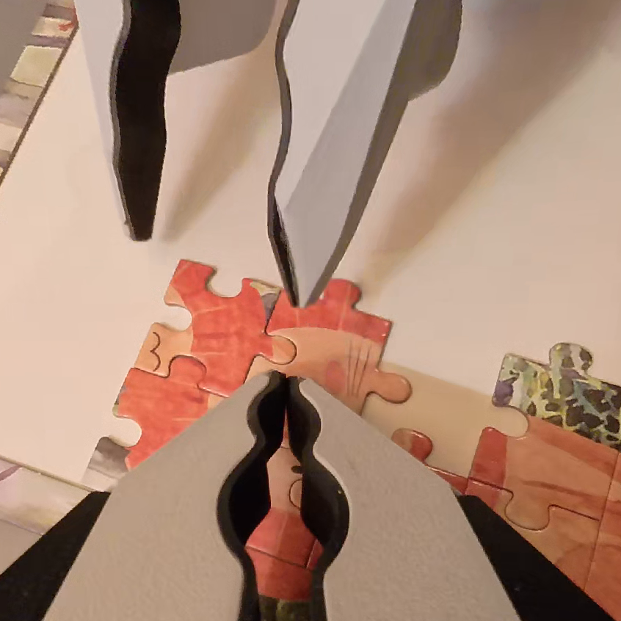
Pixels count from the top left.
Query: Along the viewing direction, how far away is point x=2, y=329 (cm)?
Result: 16.8cm
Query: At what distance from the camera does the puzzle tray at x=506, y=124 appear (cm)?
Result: 18.6cm
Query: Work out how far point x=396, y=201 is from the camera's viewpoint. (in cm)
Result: 17.8cm
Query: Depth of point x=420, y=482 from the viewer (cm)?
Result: 9.6cm
